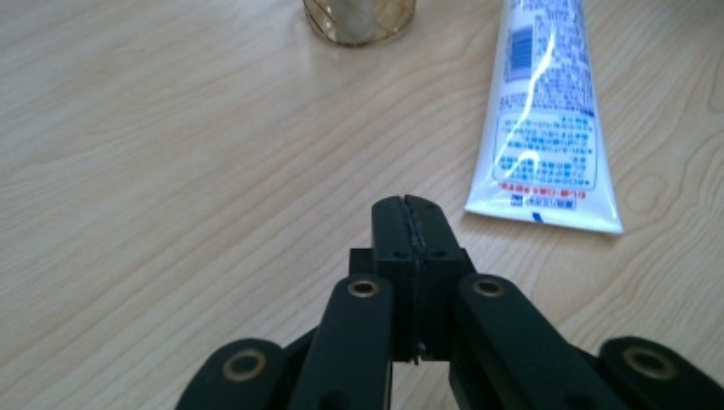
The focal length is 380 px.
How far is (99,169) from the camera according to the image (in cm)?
20.3

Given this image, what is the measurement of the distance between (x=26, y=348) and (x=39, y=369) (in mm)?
12

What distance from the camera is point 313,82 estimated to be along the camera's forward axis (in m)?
0.223

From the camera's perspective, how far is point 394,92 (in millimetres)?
212

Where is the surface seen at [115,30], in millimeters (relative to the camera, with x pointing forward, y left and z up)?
(271, 178, 126)

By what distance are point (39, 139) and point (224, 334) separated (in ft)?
0.576

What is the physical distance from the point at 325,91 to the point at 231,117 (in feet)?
0.182

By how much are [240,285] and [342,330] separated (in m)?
0.111

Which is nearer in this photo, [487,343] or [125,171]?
[487,343]

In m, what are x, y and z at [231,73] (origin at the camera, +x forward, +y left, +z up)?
(0.234, 0.081, 0.081)

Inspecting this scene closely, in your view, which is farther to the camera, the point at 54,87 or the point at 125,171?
the point at 54,87

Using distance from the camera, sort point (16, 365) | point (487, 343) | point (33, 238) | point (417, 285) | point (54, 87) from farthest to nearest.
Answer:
point (54, 87) → point (33, 238) → point (16, 365) → point (417, 285) → point (487, 343)

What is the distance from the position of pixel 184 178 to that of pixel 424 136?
0.125m

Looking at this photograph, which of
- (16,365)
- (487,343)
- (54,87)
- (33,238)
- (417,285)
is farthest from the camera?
(54,87)

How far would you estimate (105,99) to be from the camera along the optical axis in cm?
23.2

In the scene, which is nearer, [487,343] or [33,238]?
[487,343]

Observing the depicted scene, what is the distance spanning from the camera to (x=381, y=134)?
0.646ft

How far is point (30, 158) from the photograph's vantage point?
0.212 metres

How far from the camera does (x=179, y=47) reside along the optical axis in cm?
25.3

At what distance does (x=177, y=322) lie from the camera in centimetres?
15.5

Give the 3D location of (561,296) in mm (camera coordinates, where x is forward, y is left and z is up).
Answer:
(145, -78, -36)

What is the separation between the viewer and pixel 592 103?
0.166 m
